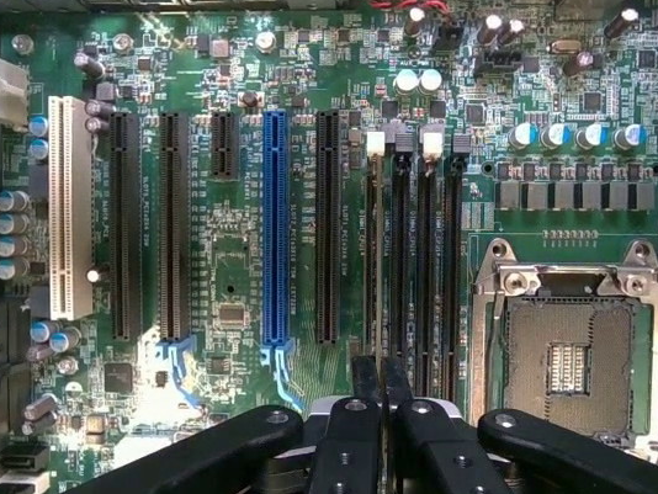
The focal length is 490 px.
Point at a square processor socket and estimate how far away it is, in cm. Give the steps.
Pixel: (572, 354)
Edges: (508, 365), (630, 367)
Size in pixels = sqrt((630 - 508)^2 + (367 - 365)^2) = 122 px
True size ≈ 4.8 cm
Depth = focal length * true size / size in pixels = 490 * 4.8 / 122 = 19.3 cm
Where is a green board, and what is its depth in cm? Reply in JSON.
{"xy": [239, 341], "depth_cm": 19.6}
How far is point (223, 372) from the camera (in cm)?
19.6
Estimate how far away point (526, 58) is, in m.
0.19
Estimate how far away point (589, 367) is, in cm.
19.0
